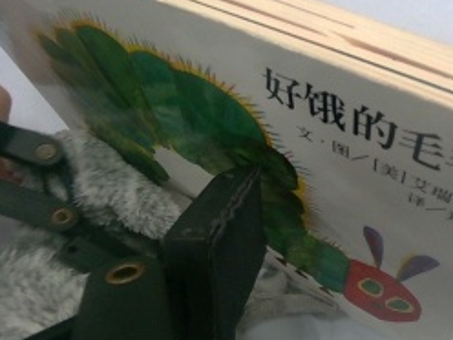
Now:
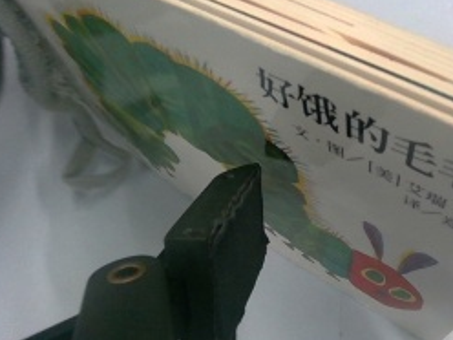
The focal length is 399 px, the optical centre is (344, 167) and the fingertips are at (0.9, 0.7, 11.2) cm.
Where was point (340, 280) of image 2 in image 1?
[334, 296]
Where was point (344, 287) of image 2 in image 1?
[337, 304]
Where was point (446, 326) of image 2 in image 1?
[444, 336]
